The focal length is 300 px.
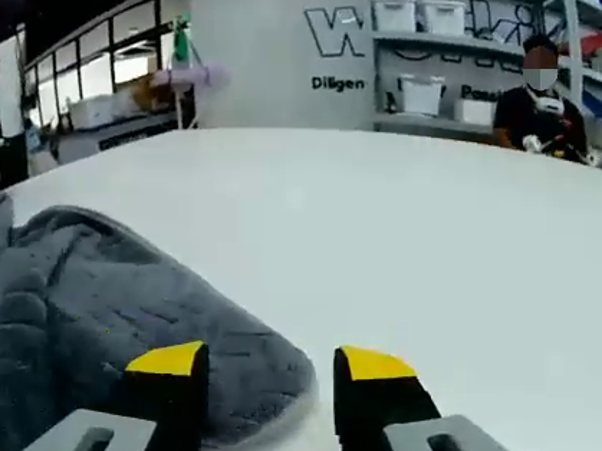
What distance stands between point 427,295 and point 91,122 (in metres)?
2.520

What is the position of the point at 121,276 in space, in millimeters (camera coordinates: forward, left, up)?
(165, 111, -34)

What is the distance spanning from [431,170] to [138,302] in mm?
509

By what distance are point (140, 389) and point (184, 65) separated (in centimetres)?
261.6

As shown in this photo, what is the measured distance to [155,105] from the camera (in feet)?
8.325

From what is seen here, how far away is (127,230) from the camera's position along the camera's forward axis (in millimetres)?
263

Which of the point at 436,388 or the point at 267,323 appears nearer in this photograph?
the point at 436,388

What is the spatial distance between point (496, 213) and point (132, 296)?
39.7cm

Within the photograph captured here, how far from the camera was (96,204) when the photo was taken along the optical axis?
0.381 metres

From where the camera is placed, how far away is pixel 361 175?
478mm

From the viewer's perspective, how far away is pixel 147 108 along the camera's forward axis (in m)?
2.490

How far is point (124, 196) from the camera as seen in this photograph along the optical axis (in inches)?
16.24

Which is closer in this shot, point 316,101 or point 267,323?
point 267,323

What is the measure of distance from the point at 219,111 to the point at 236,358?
2.878 metres

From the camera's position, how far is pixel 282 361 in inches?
5.45

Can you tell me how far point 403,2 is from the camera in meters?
1.456

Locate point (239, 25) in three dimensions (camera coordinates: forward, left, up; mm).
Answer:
(2284, 511, 1814)

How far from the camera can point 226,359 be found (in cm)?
13.7

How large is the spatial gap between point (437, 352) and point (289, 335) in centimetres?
9.1

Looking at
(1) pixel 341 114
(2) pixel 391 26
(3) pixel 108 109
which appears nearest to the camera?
(2) pixel 391 26

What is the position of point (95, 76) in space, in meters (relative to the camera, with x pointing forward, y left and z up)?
(3.690, 3.290, 2.428)

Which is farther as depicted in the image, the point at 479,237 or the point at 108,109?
the point at 108,109

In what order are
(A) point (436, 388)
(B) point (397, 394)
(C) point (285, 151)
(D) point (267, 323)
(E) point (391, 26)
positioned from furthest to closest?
(E) point (391, 26) > (C) point (285, 151) > (D) point (267, 323) > (A) point (436, 388) > (B) point (397, 394)
